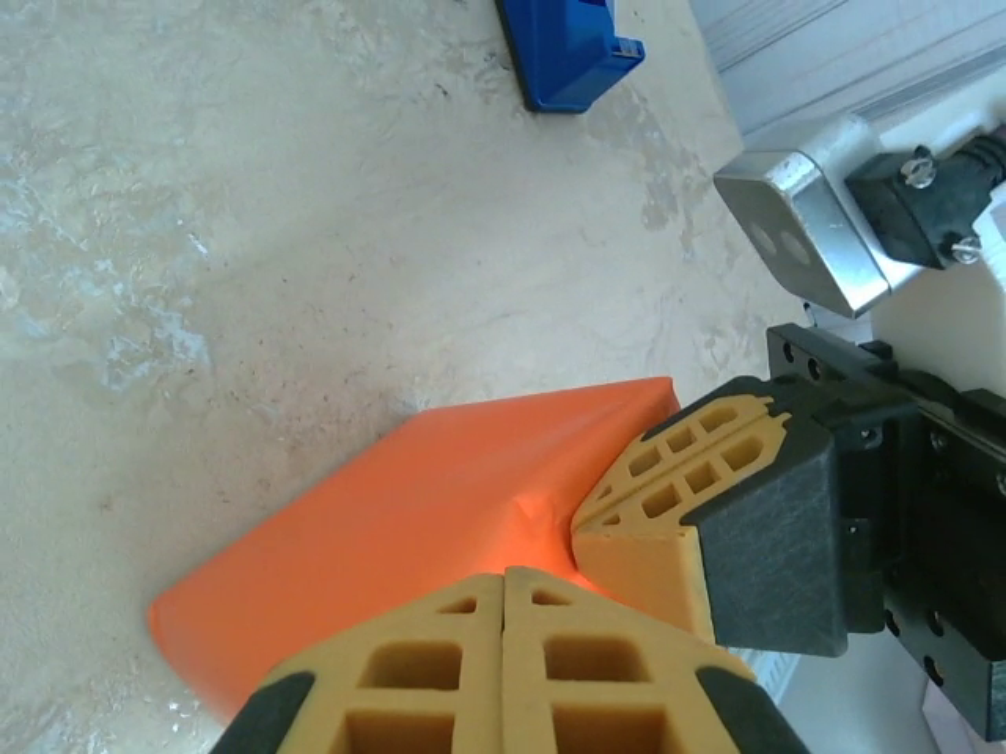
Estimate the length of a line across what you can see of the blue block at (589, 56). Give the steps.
True size ≈ 8.5 cm
Opposite edges: (513, 56), (643, 56)
Apparent size = 643 - 513 = 130 px
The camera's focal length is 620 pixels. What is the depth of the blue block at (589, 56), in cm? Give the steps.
Distance = focal length × true size / apparent size = 620 × 8.5 / 130 = 40.5 cm
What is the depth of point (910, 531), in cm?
14.7
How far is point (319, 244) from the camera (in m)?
0.301
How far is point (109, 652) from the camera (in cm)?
22.2
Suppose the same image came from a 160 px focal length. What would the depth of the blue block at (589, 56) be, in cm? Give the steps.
Distance = focal length × true size / apparent size = 160 × 8.5 / 130 = 10.5 cm
